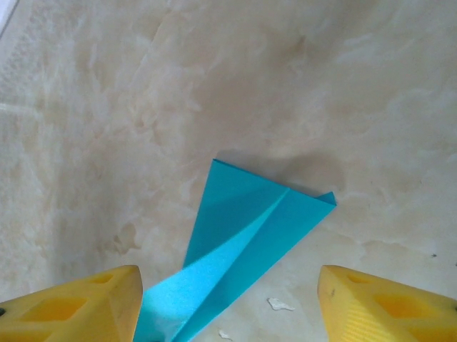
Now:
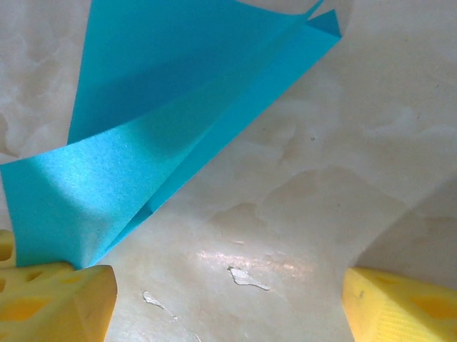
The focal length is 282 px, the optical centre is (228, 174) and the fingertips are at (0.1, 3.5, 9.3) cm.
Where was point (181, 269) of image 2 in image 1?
[240, 307]
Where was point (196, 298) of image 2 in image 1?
[251, 327]
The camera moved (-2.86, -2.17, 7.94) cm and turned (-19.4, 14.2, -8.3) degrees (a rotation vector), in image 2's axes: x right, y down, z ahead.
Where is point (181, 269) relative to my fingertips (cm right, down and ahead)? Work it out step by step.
Match in image 1: (240, 307)
Lens distortion: small
Without the rotation = (240, 307) rotated by (19.4, -14.2, 8.3) degrees = (159, 200)
Shift in y = 200 - 269 = -69 px
Pixels from centre = 200 - 174 = 26 px
Depth = (focal length * move down - pixels from centre * move ahead) / shift = (282 * (-2.17) - 26 * 7.94) / (-69) = (-611.94 - 206.44) / (-69) = -818.38 / (-69) = 11.9 cm
Right of the camera = (x - centre x) * depth / focal length = (181 - 228) * 11.9 / 282 = -2.0 cm
Down from the camera = (y - centre y) * depth / focal length = (269 - 174) * 11.9 / 282 = 4.0 cm
From the fingertips = (right, down, depth) - fingertips = (-2.0, 4.0, 11.9) - (0.1, 3.5, 9.3) = (-2.1, 0.5, 2.6) cm
Between the fingers? no
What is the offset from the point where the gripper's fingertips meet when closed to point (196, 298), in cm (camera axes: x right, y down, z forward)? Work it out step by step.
Match in image 1: (251, 327)
Lens distortion: small
Without the rotation = (251, 327) rotated by (19.4, -14.2, 8.3) degrees = (168, 217)
Shift in y = 217 - 298 = -81 px
Pixels from centre = 217 - 174 = 43 px
Depth = (focal length * move down - pixels from centre * move ahead) / shift = (282 * (-2.17) - 43 * 7.94) / (-81) = (-611.94 - 341.42) / (-81) = -953.36 / (-81) = 11.8 cm
Right of the camera = (x - centre x) * depth / focal length = (196 - 228) * 11.8 / 282 = -1.3 cm
Down from the camera = (y - centre y) * depth / focal length = (298 - 174) * 11.8 / 282 = 5.2 cm
From the fingertips = (right, down, depth) - fingertips = (-1.3, 5.2, 11.8) - (0.1, 3.5, 9.3) = (-1.4, 1.7, 2.5) cm
Between the fingers? no
